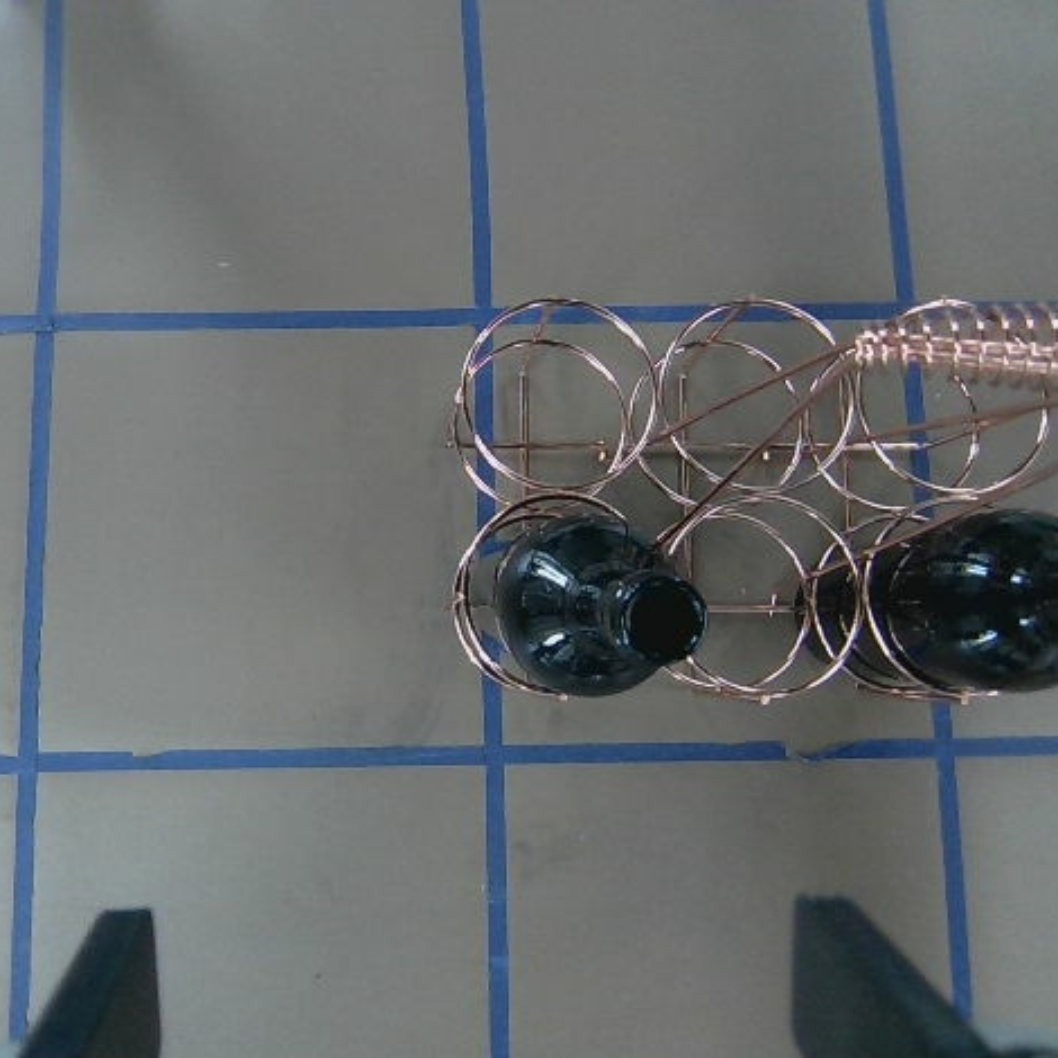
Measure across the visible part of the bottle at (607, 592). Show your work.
Physical size ≈ 6.8 cm
Endpoints: (525, 670), (656, 547)
Size in the image = √((656 − 525)² + (670 − 547)²) = 180 px
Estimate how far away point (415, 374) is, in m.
0.576
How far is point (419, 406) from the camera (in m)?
0.574
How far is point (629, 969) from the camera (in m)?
0.537
